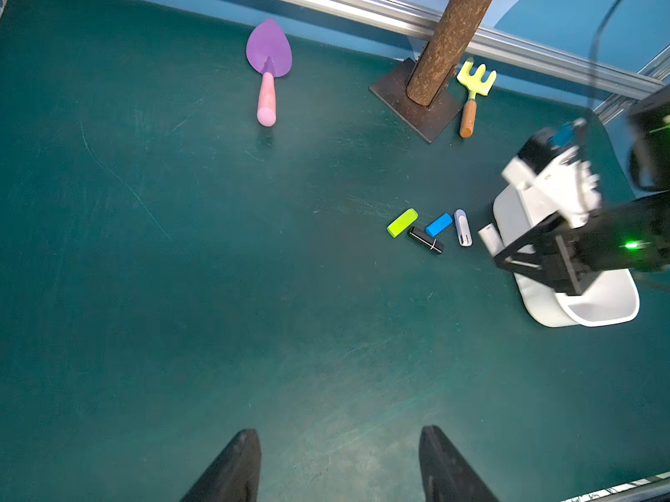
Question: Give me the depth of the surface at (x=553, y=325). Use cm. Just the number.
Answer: 38.7

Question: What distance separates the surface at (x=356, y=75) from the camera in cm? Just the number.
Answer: 48.6

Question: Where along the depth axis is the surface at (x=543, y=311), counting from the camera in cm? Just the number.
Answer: 38.2

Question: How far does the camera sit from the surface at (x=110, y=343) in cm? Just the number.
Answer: 27.8

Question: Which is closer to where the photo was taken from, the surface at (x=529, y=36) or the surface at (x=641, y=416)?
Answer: surface at (x=641, y=416)

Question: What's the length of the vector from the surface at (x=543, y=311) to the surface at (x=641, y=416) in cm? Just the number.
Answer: 21.2

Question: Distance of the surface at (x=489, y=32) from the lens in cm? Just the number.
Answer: 53.3

